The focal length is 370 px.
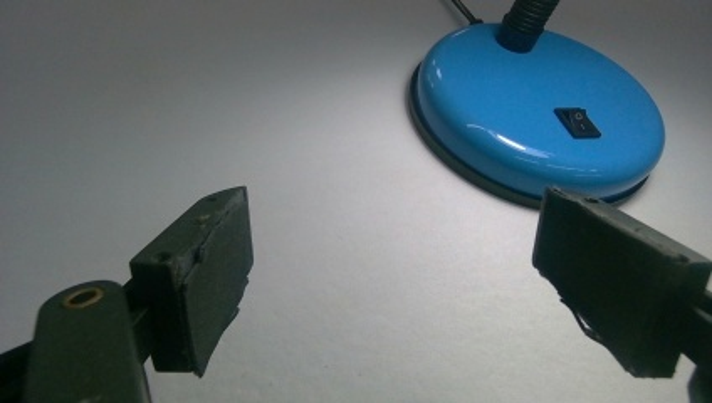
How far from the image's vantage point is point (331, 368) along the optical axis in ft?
0.41

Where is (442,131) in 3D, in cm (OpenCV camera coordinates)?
(4.5, -3.6, 18.9)

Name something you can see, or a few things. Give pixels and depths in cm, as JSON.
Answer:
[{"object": "little black switch", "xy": [578, 121], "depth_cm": 18.5}]

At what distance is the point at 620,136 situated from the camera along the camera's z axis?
184mm

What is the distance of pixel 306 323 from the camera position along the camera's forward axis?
13.3cm

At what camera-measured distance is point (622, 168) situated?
0.17 meters

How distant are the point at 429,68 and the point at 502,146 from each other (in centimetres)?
6.6

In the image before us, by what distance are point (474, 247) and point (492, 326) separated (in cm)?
3.5

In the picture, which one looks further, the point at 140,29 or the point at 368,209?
the point at 140,29

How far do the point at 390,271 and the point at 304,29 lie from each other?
192mm

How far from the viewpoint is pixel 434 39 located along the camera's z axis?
0.882 ft

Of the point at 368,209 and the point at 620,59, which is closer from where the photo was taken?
the point at 368,209

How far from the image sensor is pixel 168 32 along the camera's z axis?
0.24 metres

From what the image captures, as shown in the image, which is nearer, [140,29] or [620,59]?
[140,29]

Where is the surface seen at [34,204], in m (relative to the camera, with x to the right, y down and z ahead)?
(-0.134, 0.001, 0.150)

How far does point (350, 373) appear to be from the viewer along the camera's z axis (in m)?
0.12

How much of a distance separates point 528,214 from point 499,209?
0.047ft

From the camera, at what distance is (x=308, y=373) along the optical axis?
4.85 inches
